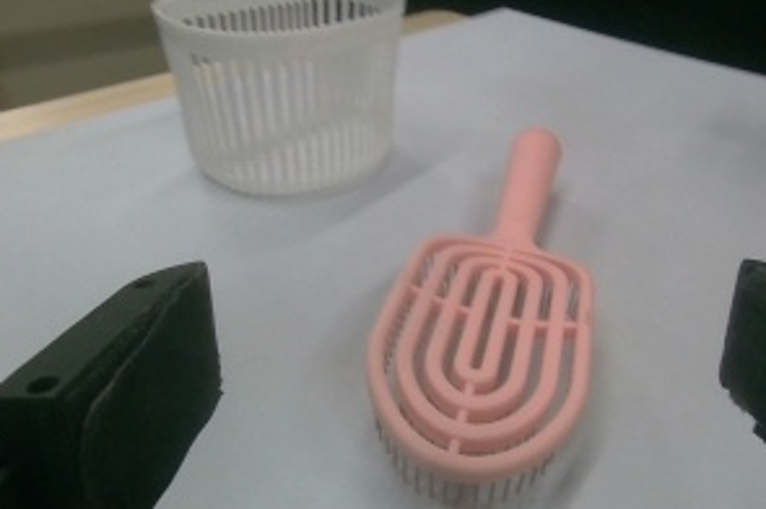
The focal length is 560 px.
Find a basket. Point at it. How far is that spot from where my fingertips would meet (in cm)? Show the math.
Where the fingertips would meet: pixel (462, 281), depth ≈ 11.2 cm
Basket: pixel (281, 48), depth ≈ 26.0 cm
Forward = object depth − fingertip depth = 26.0 − 11.2 = 14.8 cm
Right of the fingertips ≈ -7.0 cm
Down from the fingertips ≈ -10.0 cm
Straight-line distance = √(forward² + right² + down²) = √(14.8² + (-7.0)² + (-10.0)²) = 19.2 cm
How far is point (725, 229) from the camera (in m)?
0.324
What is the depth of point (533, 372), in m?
0.200
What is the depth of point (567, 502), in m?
0.184
